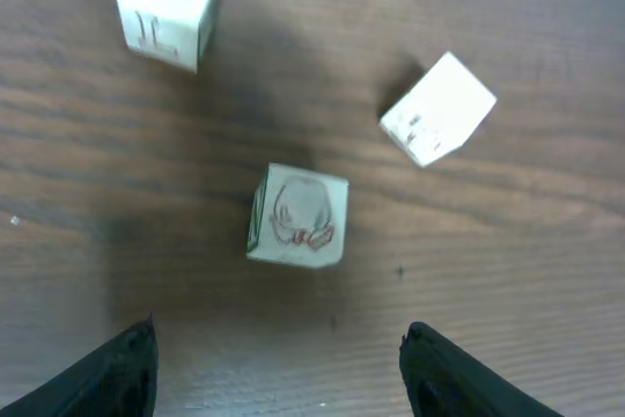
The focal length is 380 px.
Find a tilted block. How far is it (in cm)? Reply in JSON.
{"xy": [439, 107], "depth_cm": 15.4}
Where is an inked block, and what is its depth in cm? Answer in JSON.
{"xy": [168, 29], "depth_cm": 14.2}
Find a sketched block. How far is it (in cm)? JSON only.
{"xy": [300, 217], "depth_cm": 12.9}
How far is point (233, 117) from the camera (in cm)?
16.5
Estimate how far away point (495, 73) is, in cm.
21.0
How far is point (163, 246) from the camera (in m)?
0.146
